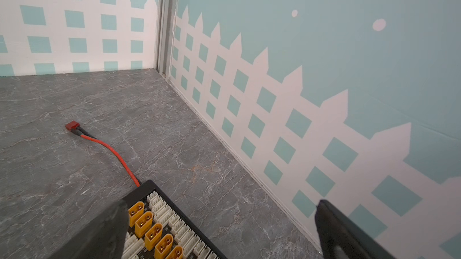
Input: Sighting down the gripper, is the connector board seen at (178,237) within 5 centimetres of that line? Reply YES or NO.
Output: NO.
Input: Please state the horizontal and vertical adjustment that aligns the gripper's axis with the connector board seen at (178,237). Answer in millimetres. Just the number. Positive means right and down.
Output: (-47, 97)
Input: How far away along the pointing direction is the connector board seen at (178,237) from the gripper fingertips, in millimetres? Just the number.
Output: 49
